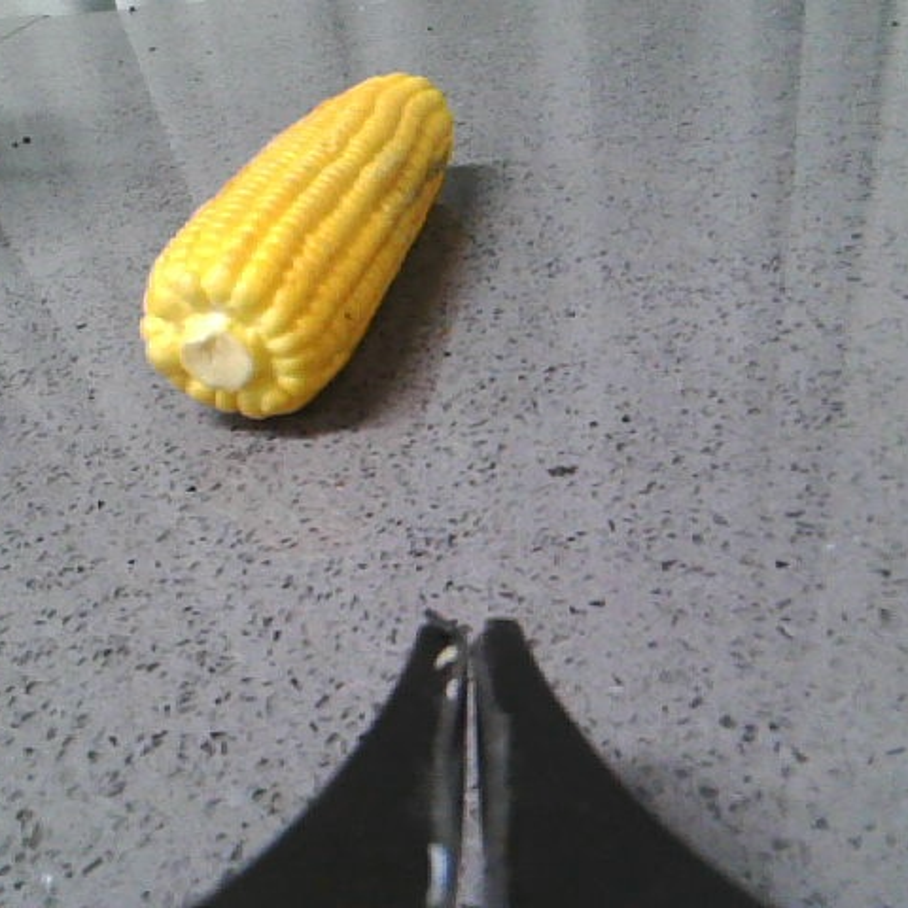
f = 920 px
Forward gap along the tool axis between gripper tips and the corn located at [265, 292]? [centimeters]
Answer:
10.3
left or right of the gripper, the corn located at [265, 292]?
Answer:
left
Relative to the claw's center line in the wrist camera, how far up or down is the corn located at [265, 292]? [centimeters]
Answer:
up 2.9
